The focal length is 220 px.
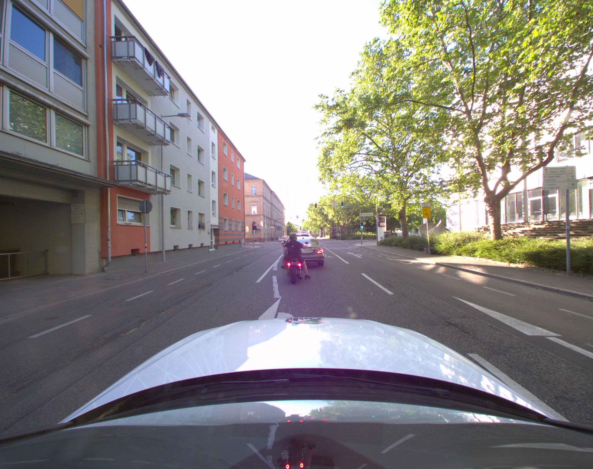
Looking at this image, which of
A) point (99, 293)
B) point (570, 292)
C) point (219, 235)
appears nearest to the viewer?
point (570, 292)

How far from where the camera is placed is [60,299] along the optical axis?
231 inches

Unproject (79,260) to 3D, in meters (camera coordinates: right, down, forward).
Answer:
(-8.87, 1.07, 8.89)

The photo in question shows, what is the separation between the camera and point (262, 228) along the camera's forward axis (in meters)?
48.6

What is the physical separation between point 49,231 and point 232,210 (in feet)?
57.9

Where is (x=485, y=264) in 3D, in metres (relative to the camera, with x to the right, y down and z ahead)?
(8.24, 1.36, 9.90)

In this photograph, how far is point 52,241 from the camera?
29.8 feet

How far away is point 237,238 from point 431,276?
2375 centimetres

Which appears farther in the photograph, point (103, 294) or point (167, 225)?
point (167, 225)

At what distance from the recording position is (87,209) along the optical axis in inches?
351

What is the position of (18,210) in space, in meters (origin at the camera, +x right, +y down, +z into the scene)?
(-11.57, -0.93, 9.10)

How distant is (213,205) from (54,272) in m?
13.4

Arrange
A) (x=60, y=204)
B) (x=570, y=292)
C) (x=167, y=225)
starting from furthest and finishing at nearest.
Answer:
(x=167, y=225) → (x=60, y=204) → (x=570, y=292)

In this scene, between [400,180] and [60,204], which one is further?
[400,180]

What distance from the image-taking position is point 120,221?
10887 mm

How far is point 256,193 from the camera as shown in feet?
160

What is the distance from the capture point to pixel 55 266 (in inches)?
357

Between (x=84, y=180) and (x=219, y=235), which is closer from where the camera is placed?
(x=84, y=180)

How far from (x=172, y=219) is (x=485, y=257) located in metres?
18.3

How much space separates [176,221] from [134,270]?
18.9 ft

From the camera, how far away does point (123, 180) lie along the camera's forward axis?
10007mm

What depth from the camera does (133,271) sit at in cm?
980

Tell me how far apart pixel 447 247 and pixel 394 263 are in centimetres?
478
